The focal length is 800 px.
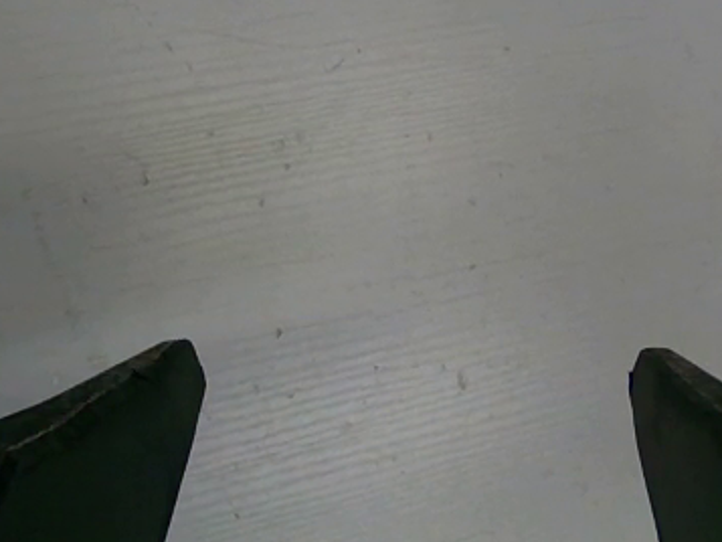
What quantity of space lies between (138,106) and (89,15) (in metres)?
0.028

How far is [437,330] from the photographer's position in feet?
0.915

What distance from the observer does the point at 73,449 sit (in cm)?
10.6

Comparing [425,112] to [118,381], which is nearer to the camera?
[118,381]

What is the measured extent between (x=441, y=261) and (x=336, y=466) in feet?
0.258

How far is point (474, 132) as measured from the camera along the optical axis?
276mm

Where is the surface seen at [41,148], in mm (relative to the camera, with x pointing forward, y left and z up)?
(236, 91, 35)

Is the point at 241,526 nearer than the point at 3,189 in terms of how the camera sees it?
No

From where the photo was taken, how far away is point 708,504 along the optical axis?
0.341 ft

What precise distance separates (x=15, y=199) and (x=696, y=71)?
0.248 m

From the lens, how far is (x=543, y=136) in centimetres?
28.5

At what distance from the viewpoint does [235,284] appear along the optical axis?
0.840ft

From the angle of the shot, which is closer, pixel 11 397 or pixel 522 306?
pixel 11 397

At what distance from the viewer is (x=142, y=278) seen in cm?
24.8

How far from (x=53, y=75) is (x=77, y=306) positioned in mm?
67

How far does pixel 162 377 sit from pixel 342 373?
135mm

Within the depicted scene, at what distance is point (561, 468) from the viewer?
11.78 inches

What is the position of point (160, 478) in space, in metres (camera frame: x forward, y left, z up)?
(0.137, 0.033, -0.035)

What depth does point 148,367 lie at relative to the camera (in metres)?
0.135

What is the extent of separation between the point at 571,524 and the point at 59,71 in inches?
9.42

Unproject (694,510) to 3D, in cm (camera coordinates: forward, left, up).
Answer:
(10.9, -4.8, -3.4)

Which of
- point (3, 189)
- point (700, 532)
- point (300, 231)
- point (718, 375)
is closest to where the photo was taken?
point (700, 532)

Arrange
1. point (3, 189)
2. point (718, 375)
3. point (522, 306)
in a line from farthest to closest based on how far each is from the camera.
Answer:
point (718, 375) > point (522, 306) > point (3, 189)
